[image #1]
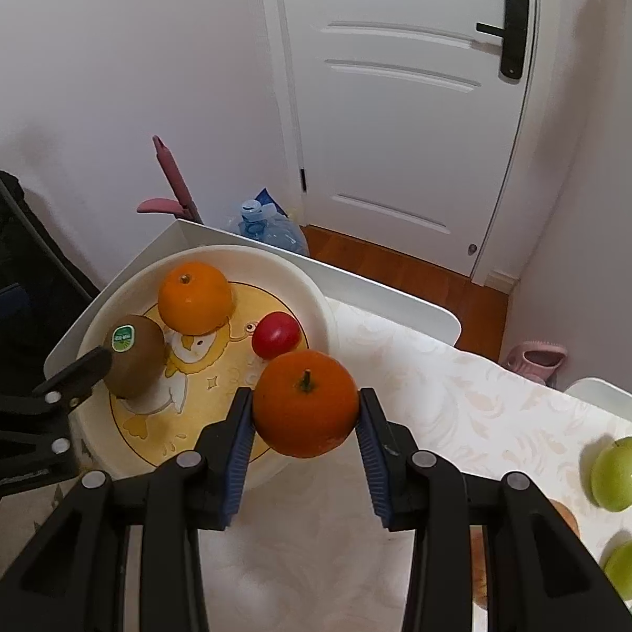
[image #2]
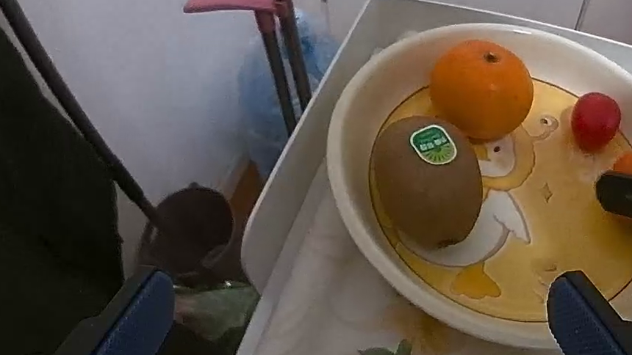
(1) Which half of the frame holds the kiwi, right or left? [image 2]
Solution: right
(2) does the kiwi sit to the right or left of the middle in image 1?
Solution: left
